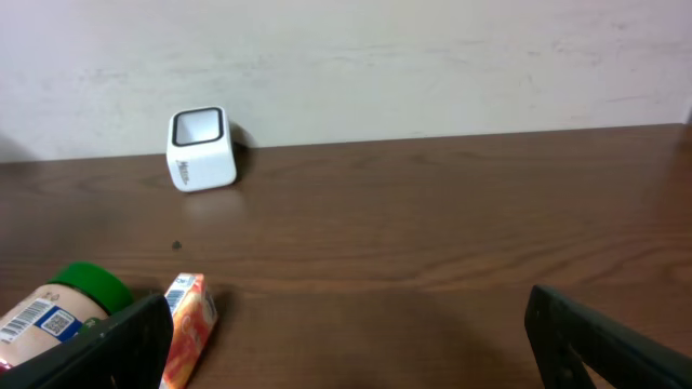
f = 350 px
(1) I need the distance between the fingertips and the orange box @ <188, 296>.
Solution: about 0.201 m
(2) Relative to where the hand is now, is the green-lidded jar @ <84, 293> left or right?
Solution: left
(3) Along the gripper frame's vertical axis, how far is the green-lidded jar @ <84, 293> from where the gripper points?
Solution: down 0.103 m
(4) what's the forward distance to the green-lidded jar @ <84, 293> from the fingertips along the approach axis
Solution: about 0.130 m
